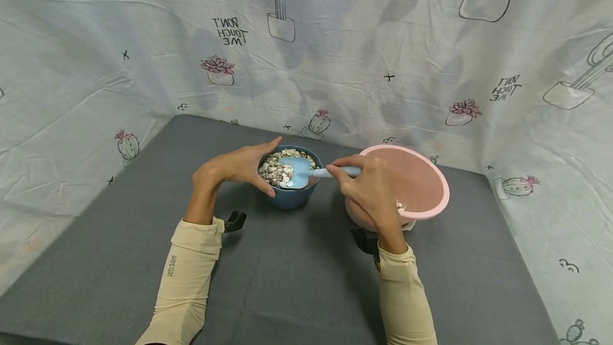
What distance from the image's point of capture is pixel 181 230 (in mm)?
349

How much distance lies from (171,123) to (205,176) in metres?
0.45

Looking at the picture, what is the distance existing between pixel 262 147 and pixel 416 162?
333mm

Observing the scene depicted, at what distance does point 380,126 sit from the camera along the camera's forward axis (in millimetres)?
634

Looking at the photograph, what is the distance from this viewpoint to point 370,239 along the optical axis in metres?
0.38

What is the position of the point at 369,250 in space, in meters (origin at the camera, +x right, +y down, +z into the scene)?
(0.101, 0.145, 0.377)

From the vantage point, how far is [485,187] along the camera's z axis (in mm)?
684

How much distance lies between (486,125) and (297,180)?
0.50 meters

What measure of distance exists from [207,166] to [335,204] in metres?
0.33

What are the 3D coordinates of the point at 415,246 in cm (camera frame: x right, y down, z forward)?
(25.0, 19.4, 52.7)

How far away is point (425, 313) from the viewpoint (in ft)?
1.11

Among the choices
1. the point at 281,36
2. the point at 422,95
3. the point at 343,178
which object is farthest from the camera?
the point at 422,95

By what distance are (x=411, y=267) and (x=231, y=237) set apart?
0.35 m

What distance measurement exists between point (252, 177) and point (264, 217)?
0.15m

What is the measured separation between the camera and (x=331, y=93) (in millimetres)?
577

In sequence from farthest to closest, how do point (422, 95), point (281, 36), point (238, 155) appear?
point (422, 95) > point (281, 36) > point (238, 155)

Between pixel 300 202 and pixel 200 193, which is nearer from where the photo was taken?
pixel 200 193

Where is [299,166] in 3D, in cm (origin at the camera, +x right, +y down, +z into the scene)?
(-2.1, -1.4, 44.8)

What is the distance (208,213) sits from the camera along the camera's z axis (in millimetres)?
369

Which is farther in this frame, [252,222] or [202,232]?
[252,222]

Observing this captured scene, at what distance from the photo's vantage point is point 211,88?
60.8 cm

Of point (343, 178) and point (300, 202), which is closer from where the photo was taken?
point (343, 178)

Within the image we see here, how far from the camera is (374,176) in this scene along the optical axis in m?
0.32
